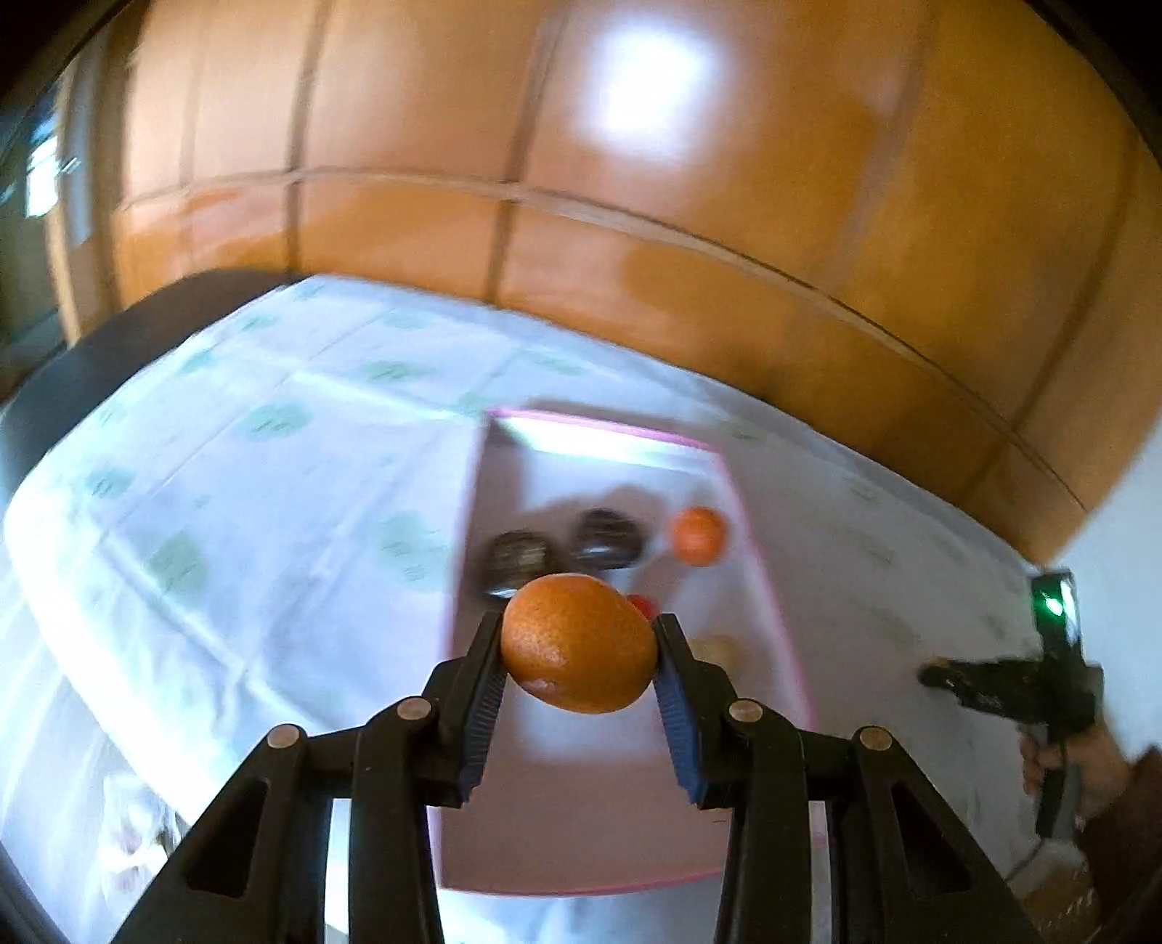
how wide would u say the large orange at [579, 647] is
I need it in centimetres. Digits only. 3.7
